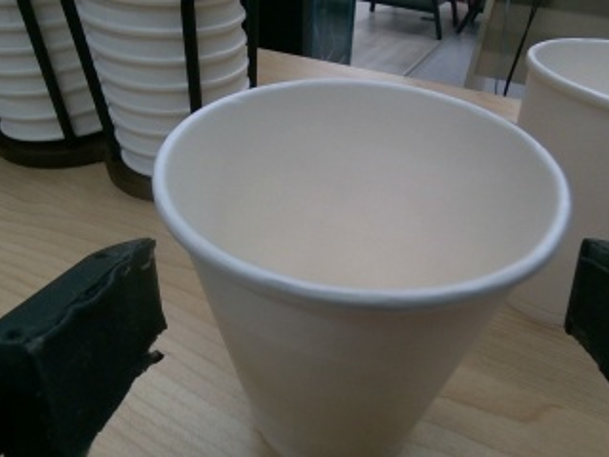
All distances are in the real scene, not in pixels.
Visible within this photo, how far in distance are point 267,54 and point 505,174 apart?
17.55 inches

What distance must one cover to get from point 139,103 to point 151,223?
0.07 metres

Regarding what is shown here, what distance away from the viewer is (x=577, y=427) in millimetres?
152

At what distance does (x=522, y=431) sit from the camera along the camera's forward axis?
151 mm

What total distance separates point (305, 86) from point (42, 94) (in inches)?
8.56

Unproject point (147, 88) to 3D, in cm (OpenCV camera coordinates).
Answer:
(-8.2, -7.4, 22.2)

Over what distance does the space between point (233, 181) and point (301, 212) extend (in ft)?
0.10

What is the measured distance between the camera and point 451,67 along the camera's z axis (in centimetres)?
250.8

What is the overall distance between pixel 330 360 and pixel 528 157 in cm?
7.2

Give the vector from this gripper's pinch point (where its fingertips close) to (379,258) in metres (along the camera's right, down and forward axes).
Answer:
(0.013, 0.005, 0.043)

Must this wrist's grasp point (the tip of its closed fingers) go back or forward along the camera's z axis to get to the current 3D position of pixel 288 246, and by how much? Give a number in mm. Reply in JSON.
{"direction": "forward", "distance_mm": 38}

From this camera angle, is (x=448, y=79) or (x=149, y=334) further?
(x=448, y=79)

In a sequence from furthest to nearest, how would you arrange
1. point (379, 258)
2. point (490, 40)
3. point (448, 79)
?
point (448, 79), point (490, 40), point (379, 258)

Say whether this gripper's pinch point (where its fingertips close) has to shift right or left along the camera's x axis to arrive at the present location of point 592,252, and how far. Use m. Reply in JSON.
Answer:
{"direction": "right", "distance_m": 0.039}

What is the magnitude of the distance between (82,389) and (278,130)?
3.55 inches

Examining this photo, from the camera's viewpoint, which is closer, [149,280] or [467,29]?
[149,280]

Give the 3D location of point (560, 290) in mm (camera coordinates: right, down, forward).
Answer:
(113, 27, 175)

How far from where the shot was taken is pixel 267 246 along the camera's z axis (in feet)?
0.47

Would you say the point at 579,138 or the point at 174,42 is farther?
the point at 174,42

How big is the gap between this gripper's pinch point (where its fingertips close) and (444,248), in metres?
0.04

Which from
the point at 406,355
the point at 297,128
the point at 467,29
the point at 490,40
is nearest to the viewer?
the point at 406,355

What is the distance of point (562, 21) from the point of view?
1.24m

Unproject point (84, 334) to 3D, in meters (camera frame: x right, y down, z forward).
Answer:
(-0.034, 0.016, 0.066)

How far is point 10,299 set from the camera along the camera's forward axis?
0.654 feet

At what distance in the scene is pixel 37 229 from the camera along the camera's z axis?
24.0cm

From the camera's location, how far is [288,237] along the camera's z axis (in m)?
0.15

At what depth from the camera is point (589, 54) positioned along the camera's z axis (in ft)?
0.57
